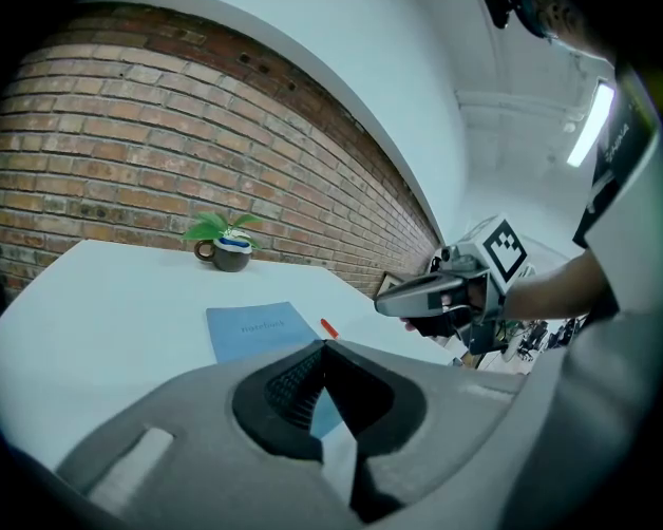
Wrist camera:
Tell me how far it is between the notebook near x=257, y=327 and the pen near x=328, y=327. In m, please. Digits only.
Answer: 0.133
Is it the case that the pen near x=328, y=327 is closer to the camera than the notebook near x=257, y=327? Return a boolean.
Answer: False
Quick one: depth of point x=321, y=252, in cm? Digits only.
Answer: 81.0
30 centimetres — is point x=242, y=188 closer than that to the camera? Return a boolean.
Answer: False
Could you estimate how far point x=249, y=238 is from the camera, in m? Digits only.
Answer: 0.329
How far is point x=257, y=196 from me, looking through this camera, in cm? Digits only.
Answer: 49.7
